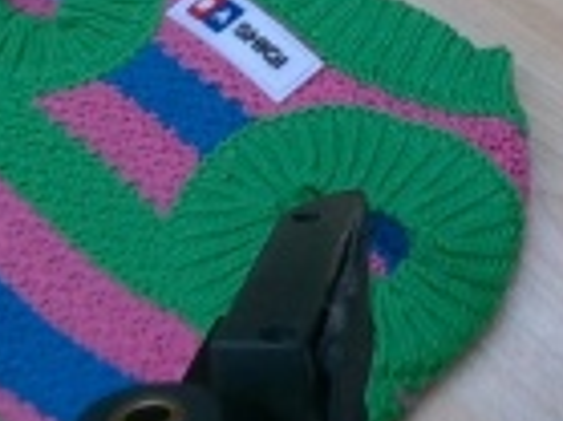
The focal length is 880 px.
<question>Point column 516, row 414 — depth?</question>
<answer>Somewhere near 0.163 m.</answer>
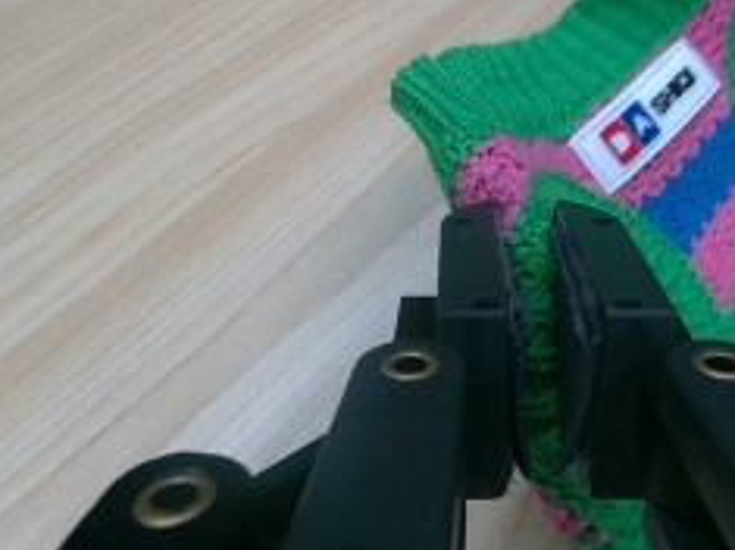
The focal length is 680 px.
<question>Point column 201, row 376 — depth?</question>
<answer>Somewhere near 0.163 m.</answer>
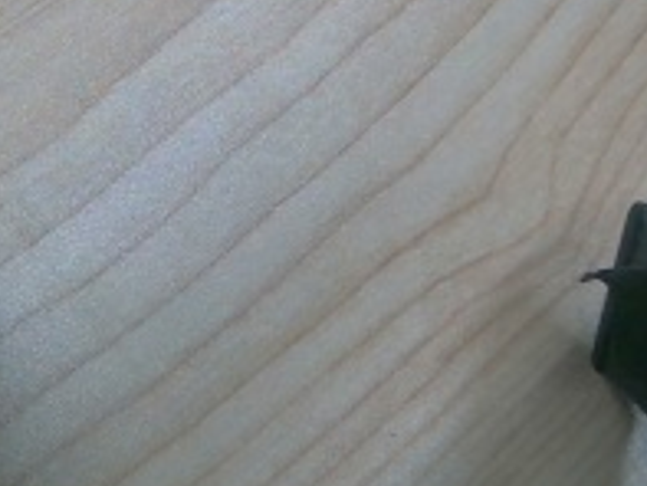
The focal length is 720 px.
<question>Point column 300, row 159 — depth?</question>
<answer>Somewhere near 0.111 m.</answer>
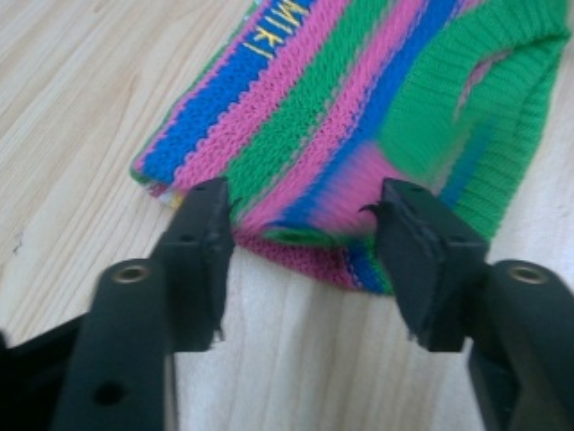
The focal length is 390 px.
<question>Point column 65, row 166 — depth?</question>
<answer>Somewhere near 0.189 m.</answer>
